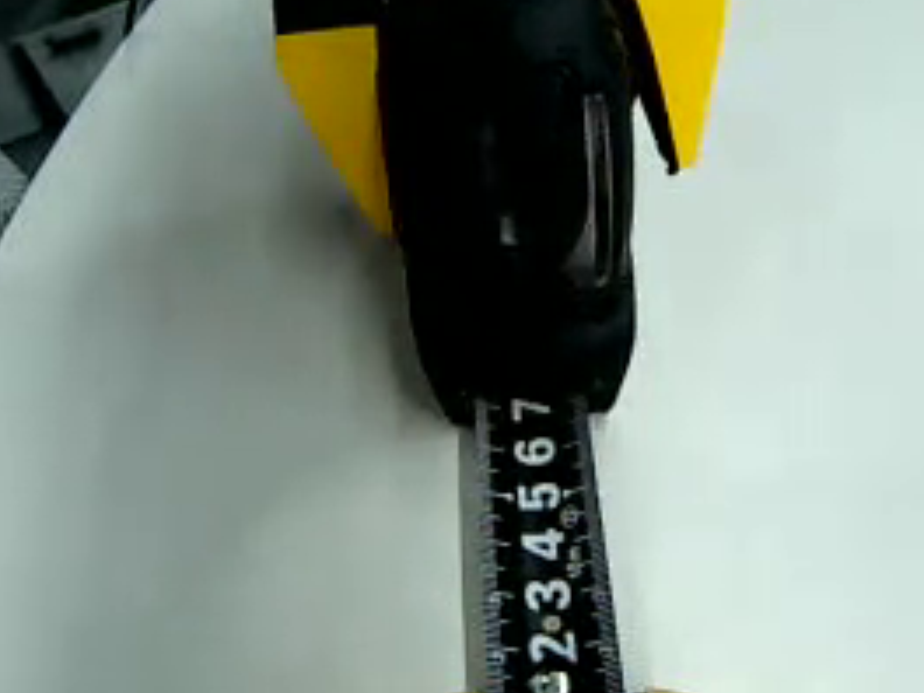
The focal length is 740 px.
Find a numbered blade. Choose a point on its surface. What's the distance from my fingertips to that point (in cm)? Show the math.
Where the fingertips would meet: pixel (587, 670), depth: about 12.5 cm
Numbered blade: pixel (544, 568), depth: about 13.1 cm
Forward = object depth - fingertip depth = 13.1 - 12.5 = 0.6 cm
Right of the fingertips: about -0.8 cm
Down from the fingertips: about -1.8 cm
Straight-line distance = sqrt(forward^2 + right^2 + down^2) = sqrt(0.6^2 + (-0.8)^2 + (-1.8)^2) = 2.1 cm
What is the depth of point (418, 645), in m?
0.134
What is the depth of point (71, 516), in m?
0.148
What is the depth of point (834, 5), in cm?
28.8
